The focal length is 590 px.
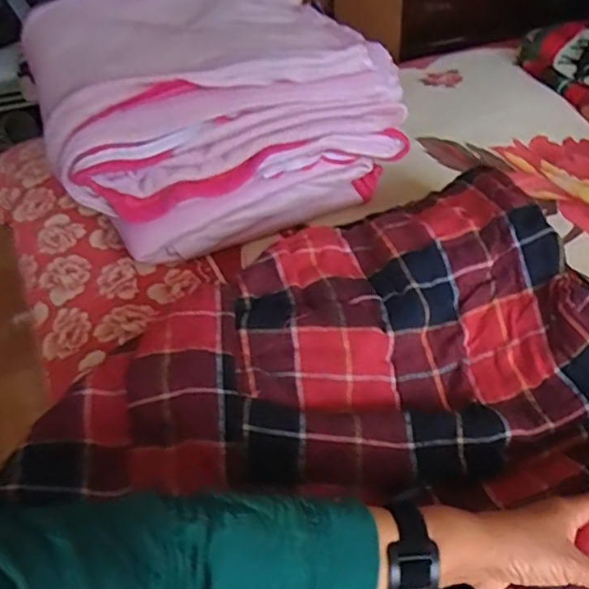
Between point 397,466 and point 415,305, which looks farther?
point 415,305

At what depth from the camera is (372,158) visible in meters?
0.87

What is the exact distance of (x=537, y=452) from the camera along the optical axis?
21.05 inches

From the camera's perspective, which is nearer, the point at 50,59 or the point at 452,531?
the point at 452,531

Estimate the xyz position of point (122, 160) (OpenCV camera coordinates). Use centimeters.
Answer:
(-19.6, -15.3, 73.3)

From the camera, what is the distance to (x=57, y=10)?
955 mm

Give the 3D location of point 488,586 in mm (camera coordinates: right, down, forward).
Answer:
(139, 209, 397)

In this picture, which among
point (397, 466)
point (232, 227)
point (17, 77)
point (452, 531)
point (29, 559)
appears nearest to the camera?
point (29, 559)

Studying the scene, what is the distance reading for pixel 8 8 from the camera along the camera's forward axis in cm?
170.3

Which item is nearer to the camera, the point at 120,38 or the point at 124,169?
the point at 124,169

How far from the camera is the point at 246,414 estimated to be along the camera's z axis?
52.6cm

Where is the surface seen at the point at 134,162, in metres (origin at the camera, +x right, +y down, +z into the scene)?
(-0.185, -0.153, 0.744)

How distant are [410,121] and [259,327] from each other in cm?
61.9

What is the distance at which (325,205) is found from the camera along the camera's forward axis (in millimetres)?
877

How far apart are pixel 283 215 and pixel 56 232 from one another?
0.32 meters

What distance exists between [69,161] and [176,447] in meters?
0.36

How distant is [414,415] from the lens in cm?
54.0

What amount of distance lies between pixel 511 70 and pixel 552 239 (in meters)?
0.73

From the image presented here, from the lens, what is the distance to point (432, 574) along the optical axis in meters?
0.37

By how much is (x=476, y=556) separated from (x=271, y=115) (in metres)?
0.58

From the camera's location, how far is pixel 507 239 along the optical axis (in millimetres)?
639

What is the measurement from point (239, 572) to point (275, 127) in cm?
57.9

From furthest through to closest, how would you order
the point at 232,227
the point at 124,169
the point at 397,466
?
the point at 232,227
the point at 124,169
the point at 397,466
